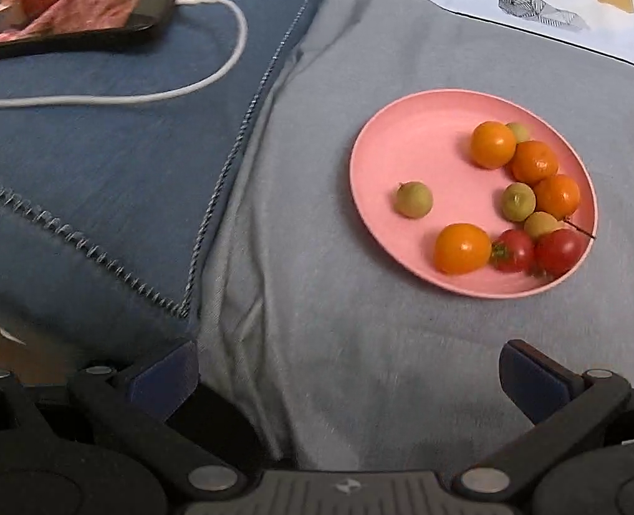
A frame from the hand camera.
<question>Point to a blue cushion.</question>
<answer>(115, 139)</answer>
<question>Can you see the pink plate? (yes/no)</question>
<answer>Yes</answer>
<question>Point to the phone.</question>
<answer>(72, 5)</answer>
